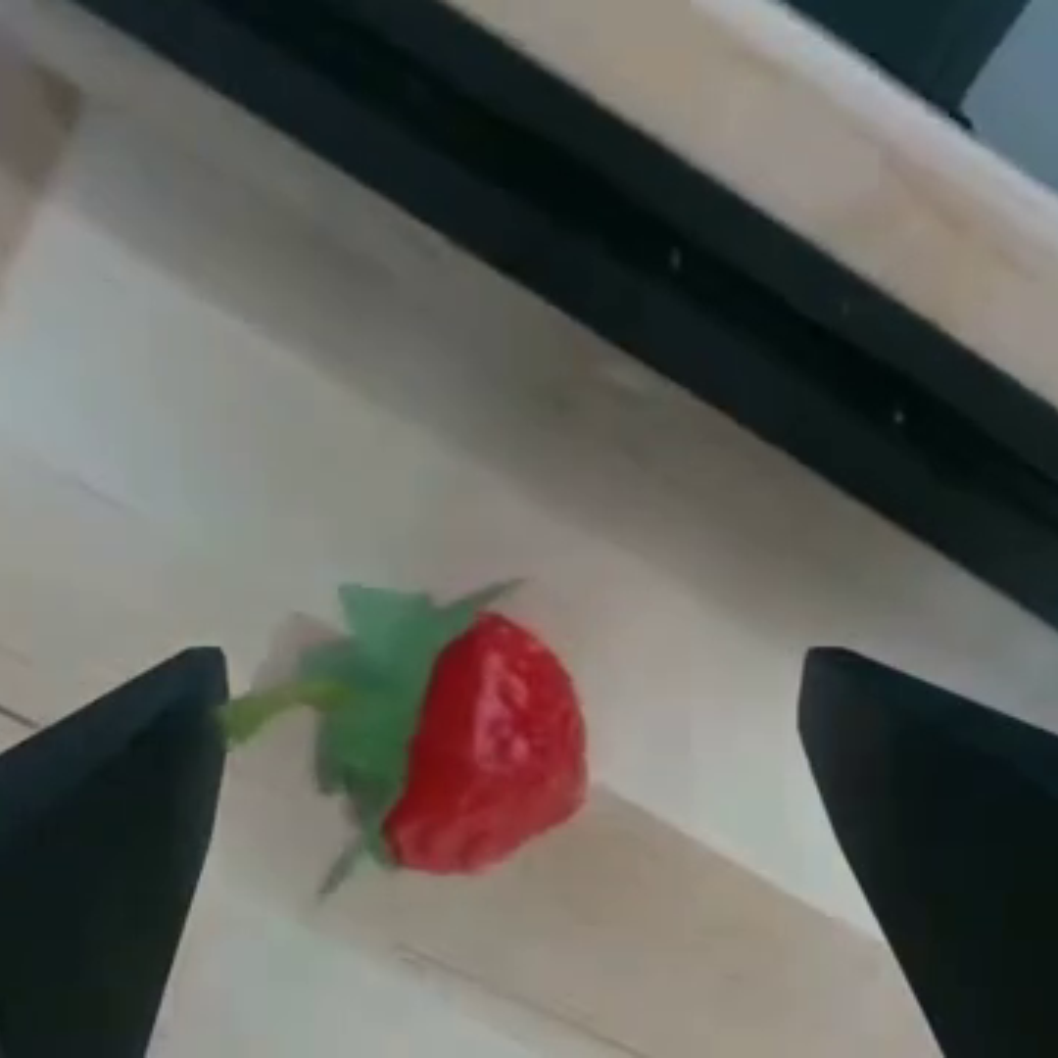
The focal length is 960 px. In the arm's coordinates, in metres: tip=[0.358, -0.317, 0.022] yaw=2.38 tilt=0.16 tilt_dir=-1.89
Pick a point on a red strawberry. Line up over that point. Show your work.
Red strawberry: pixel (471, 745)
Spot straight below the gripper: (546, 623)
Error right in the picture ≈ -0.011 m
Error up in the picture ≈ -0.017 m
Picture right, in the arm's axes = (cos(yaw), sin(yaw)) = (cos(2.38), sin(2.38)) = (-0.724, 0.690)
Picture up, in the arm's axes = (-sin(yaw), cos(yaw)) = (-0.690, -0.724)
Move = error right * picture right + error up * picture up = -0.011 * (-0.724, 0.690) + (-0.017) * (-0.690, -0.724) = (0.020, 0.005) m
New position = tip + move = (0.358, -0.317) + (0.020, 0.005) = (0.378, -0.312) m
Length of the move = sqrt(0.020^2 + 0.005^2) = 0.021 m
Lined up before moving (within 0.02 m)? 0.021 >= 0.02, so no
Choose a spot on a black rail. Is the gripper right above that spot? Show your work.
Black rail: pixel (750, 324)
Spot straight below the gripper: (546, 623)
Error right in the picture ≈ 0.025 m
Error up in the picture ≈ 0.042 m
Picture right, in the arm's axes = (cos(yaw), sin(yaw)) = (cos(2.38), sin(2.38)) = (-0.724, 0.690)
Picture up, in the arm's axes = (-sin(yaw), cos(yaw)) = (-0.690, -0.724)
Move = error right * picture right + error up * picture up = 0.025 * (-0.724, 0.690) + 0.042 * (-0.690, -0.724) = (-0.047, -0.013) m
New position = tip + move = (0.358, -0.317) + (-0.047, -0.013) = (0.311, -0.330) m
Length of the move = sqrt((-0.047)^2 + (-0.013)^2) = 0.049 m
Lined up (within 0.02 m)? 0.049 >= 0.02, so no
